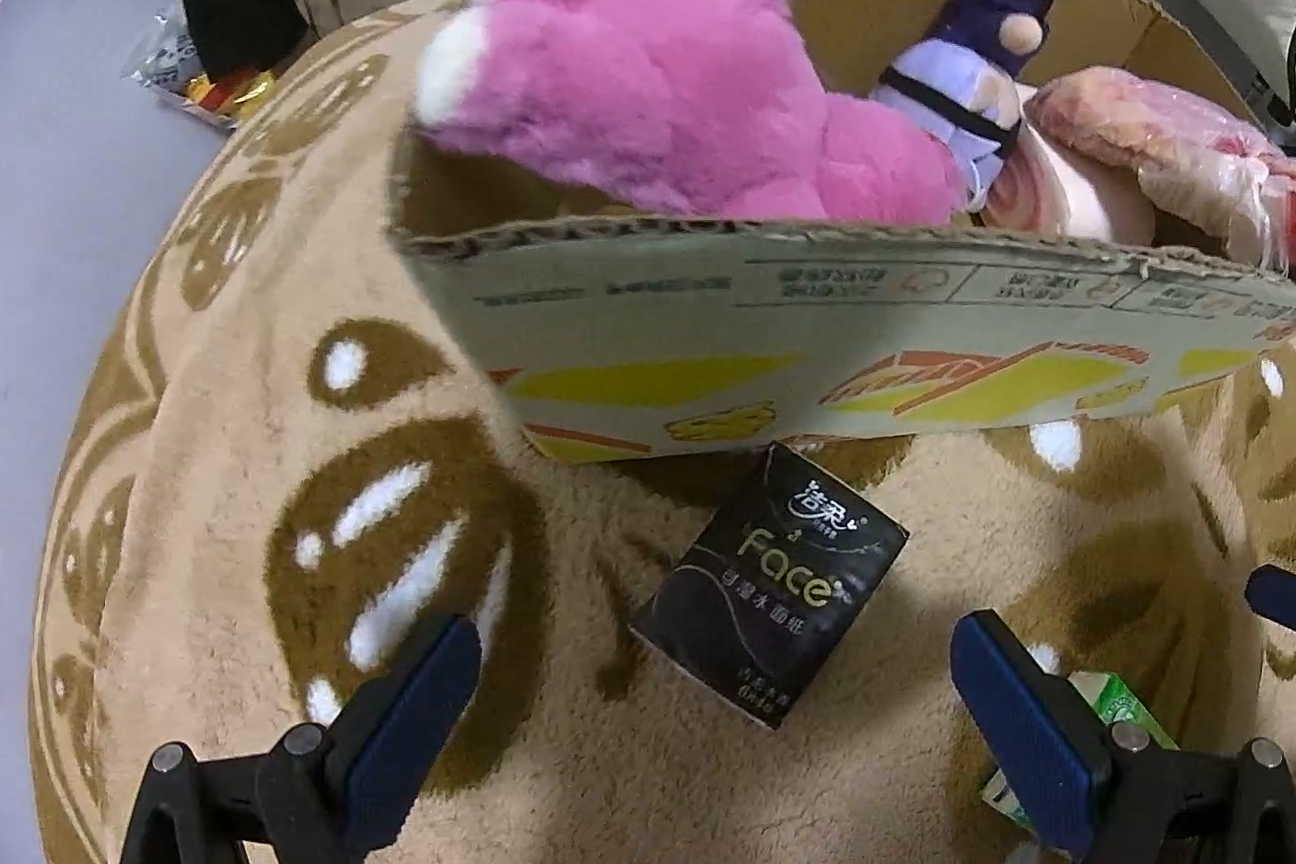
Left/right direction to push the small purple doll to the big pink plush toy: left.
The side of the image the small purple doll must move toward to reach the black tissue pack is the left.
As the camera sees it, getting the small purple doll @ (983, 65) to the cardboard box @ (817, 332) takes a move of 3 inches to the left, 4 inches down and 1 inch back.
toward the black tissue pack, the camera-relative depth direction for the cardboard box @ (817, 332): farther
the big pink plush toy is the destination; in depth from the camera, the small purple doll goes closer
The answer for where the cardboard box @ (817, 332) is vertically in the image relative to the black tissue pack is up.
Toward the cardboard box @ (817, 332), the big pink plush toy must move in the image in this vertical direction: down.
